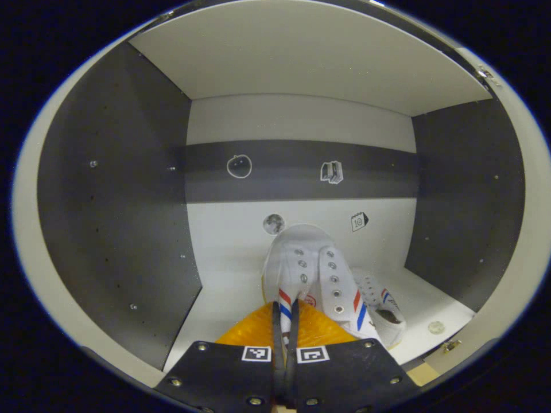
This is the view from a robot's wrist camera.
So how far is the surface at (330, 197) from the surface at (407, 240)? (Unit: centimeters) 30.1
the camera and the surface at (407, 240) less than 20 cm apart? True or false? False
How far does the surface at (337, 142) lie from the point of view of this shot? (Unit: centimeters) 37.0
